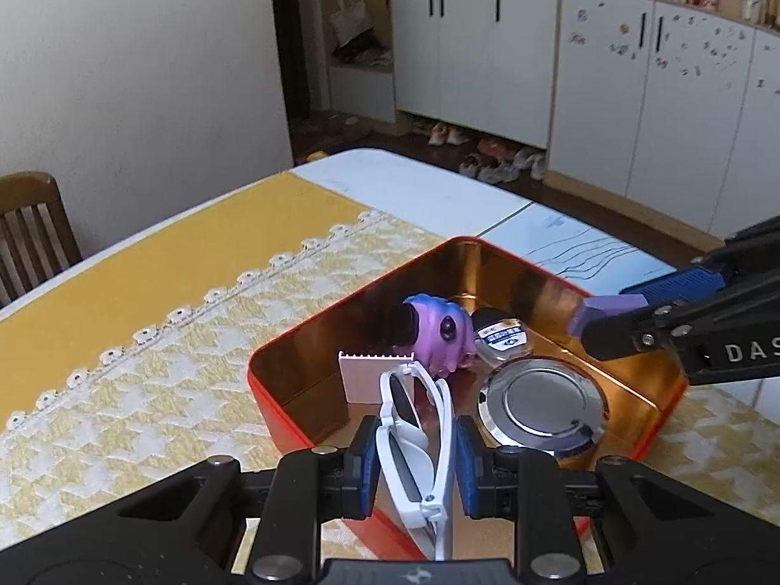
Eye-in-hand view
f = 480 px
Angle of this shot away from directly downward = 52 deg
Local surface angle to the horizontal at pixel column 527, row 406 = 2 deg
